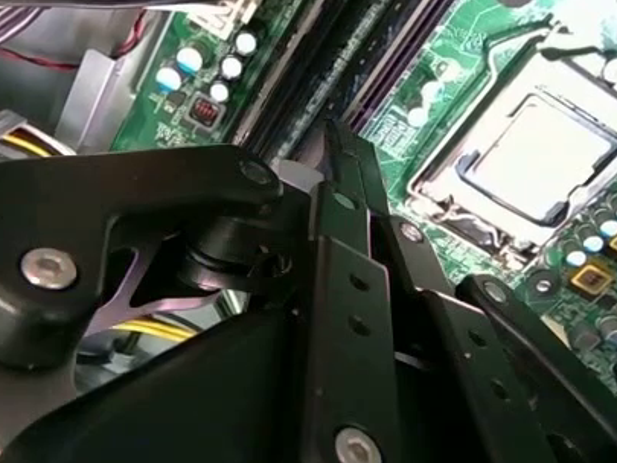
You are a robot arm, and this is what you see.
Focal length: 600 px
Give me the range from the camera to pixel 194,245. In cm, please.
11.0
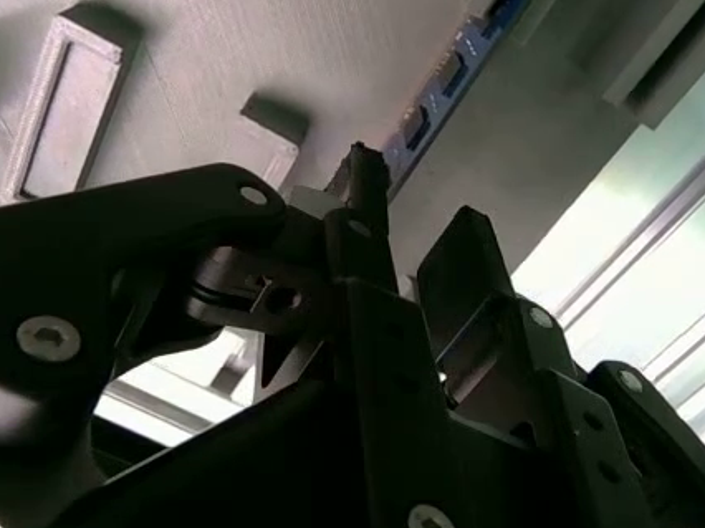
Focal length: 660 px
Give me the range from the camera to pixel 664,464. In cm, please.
10.3
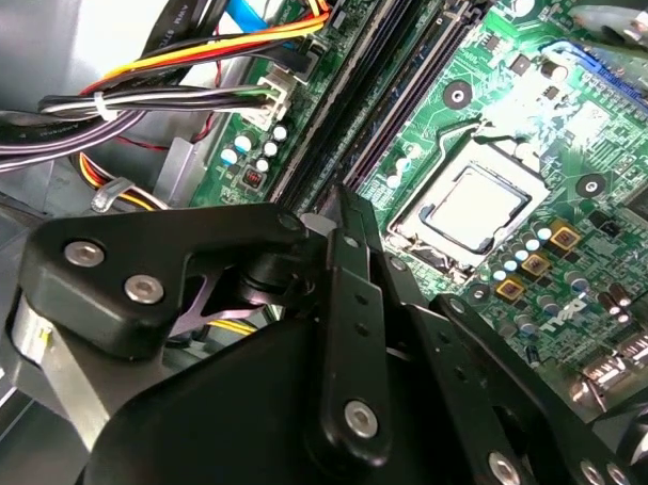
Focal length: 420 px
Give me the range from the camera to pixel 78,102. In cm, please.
13.8
